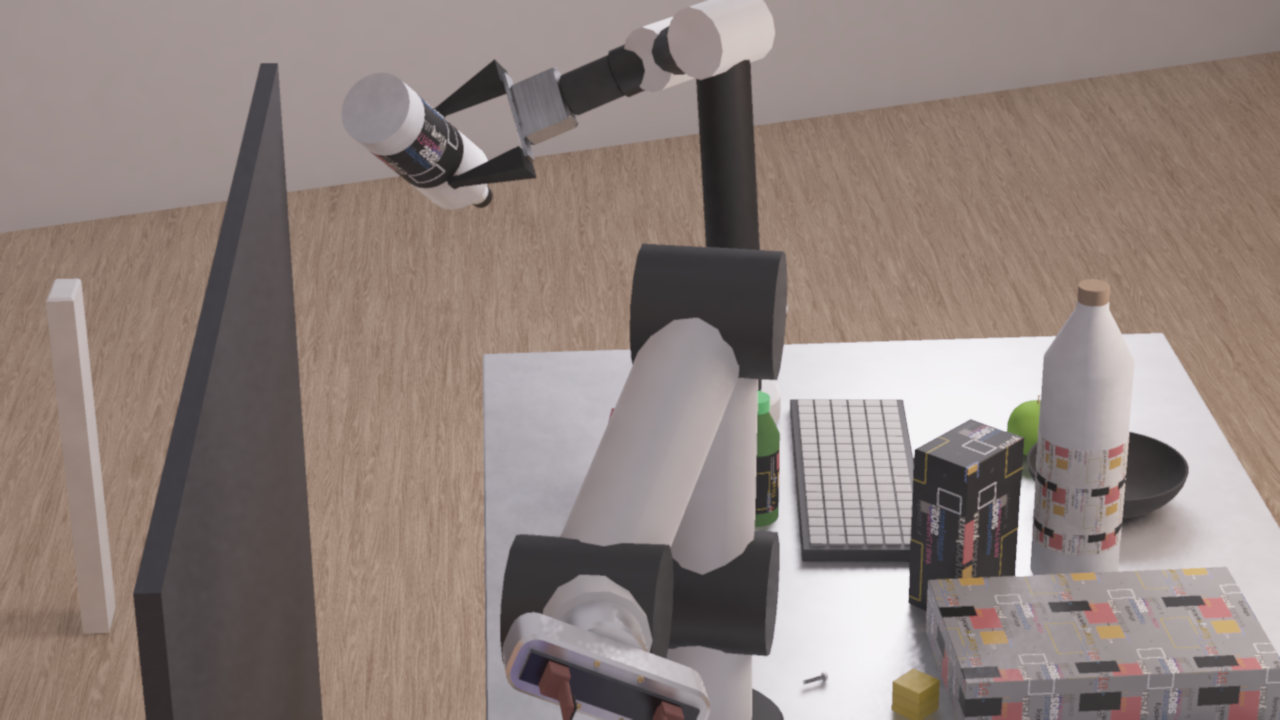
Depth check: which is nearer the camera, the block at <915, 695> or the keyboard at <852, 479>?
A) the keyboard
B) the block
Answer: B) the block
What's the spatial distance between the point at <41, 154> and the bottle at <1082, 441>?
A) 10.5 ft
B) 6.5 ft
Answer: A) 10.5 ft
Camera distance of the box at <964, 507>?
A) 4.6 ft
B) 13.9 ft
C) 8.0 ft
D) 2.7 ft
Answer: C) 8.0 ft
What is the depth value of the bottle at <1082, 441>?
A) 14.6 ft
B) 8.2 ft
Answer: B) 8.2 ft
The point at <1071, 452> closer than the point at <707, 284>?
A) Yes
B) No
Answer: B) No
Of the point at <418, 168> and the point at <233, 118>, is the latter farther from the camera?
A) Yes
B) No
Answer: A) Yes
Check whether the distance from the camera to the point at <963, 379> is below 24 ft.
A) Yes
B) No
Answer: A) Yes
Judge whether the point at <714, 0> lies more than 18 ft away from the camera.
A) No
B) Yes
Answer: A) No
